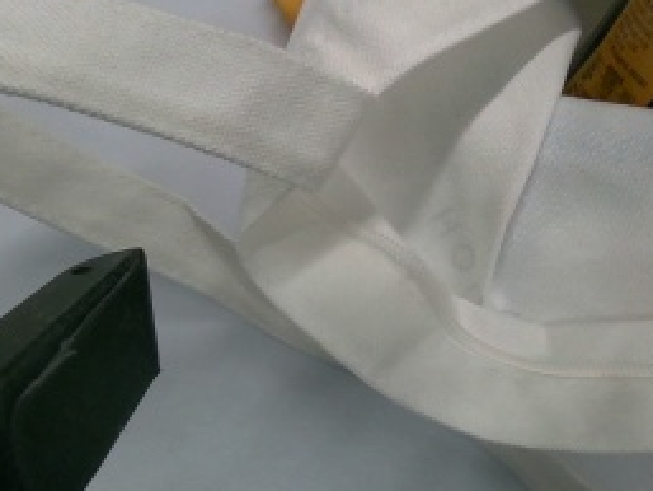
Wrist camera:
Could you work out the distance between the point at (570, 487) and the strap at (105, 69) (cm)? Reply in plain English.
Looks like 16.6cm.
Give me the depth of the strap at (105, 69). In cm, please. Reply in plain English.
The camera is 10.0cm from the strap at (105, 69).
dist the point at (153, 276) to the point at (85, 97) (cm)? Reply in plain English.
Just about 9.4cm.
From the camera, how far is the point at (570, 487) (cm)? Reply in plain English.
Around 16.3cm.
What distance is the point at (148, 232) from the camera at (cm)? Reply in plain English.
Approximately 17.4cm.
